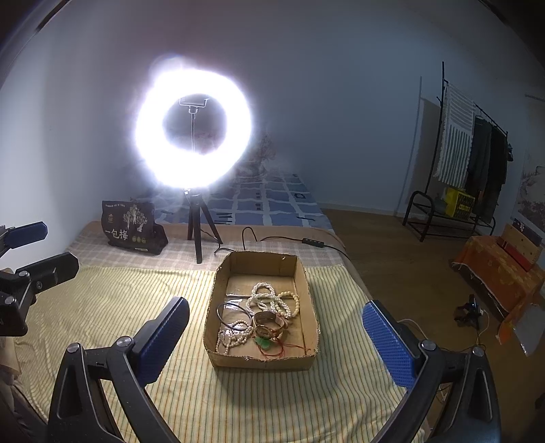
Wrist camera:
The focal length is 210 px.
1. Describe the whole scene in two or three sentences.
An open box holding beads and bangles rests on a striped cloth, with a bright ring light on a black stand and a dark bag behind it. Black gripper parts with blue pads show at the sides. To the right, a rack with hanging clothes stands against the wall of the room.
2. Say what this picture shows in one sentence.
Robot grippers reach in from both sides over a striped cloth, where an open box of jewellery sits in front of a glowing ring light.
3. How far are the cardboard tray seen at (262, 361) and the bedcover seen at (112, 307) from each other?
357 millimetres
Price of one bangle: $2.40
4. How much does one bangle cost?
One bangle costs $2.40.
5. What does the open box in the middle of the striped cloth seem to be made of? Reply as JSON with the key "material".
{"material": "cardboard"}
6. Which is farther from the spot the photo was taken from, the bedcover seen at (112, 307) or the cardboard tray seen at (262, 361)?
the bedcover
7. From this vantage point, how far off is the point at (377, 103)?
1438 millimetres
